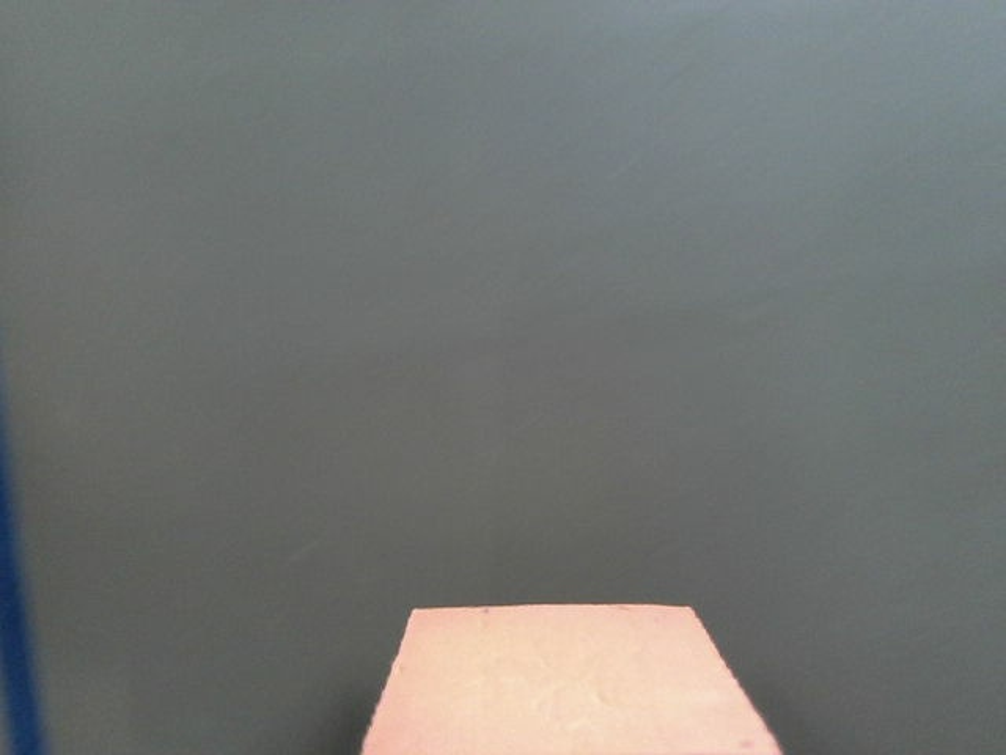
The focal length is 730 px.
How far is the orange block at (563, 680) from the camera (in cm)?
12.4
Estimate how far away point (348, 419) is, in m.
0.197
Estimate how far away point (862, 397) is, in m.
0.208
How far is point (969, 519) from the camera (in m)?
0.210
